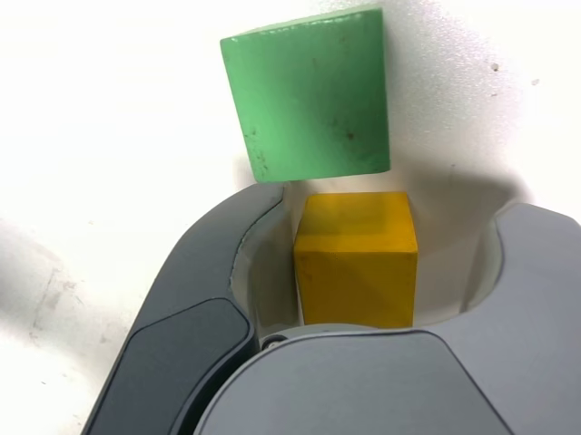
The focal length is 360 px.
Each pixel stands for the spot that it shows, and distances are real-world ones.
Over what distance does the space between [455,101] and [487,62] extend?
0.57 inches

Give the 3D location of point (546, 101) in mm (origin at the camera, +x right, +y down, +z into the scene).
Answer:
(86, -39, 116)

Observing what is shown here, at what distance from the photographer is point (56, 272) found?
8.32 inches

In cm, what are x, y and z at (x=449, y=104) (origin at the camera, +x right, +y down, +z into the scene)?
(5.6, -3.9, 12.2)

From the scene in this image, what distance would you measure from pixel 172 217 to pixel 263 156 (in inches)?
3.48

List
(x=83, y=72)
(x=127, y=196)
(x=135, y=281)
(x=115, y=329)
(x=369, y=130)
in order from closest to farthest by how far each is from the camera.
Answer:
(x=369, y=130)
(x=83, y=72)
(x=127, y=196)
(x=135, y=281)
(x=115, y=329)

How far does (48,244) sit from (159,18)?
14.5 cm

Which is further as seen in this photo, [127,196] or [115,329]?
[115,329]

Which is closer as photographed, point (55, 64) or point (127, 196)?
point (55, 64)

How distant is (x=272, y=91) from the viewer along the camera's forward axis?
91mm

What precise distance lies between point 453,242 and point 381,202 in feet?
0.134

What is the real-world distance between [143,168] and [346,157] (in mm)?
103

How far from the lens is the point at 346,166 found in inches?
3.85

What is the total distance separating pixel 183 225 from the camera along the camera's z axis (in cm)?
17.3

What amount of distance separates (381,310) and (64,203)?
0.536 ft

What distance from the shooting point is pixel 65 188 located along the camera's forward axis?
0.574 ft

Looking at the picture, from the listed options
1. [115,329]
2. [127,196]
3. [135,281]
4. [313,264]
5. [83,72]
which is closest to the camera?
[313,264]

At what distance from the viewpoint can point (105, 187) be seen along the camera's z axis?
170 mm

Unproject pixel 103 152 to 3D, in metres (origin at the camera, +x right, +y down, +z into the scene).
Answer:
(-0.084, -0.030, 0.160)

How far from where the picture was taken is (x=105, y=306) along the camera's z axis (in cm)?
22.0

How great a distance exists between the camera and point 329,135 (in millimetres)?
94

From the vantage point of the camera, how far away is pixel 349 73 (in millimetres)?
86

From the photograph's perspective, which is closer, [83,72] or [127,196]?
[83,72]
